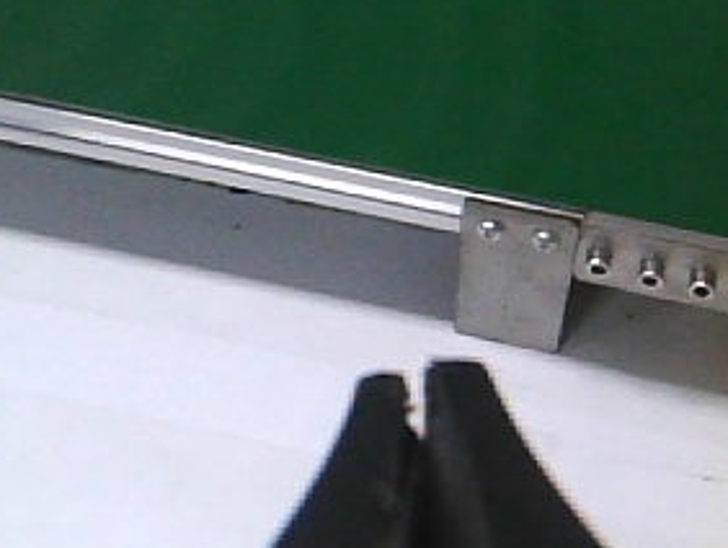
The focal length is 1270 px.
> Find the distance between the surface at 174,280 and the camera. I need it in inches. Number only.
16.6
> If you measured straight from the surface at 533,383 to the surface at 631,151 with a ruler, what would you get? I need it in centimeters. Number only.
8.3
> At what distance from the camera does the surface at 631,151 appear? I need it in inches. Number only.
14.1
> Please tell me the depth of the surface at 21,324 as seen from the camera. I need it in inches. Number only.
16.3
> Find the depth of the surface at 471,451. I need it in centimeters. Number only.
9.7
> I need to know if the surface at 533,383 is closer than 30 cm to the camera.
Nope.
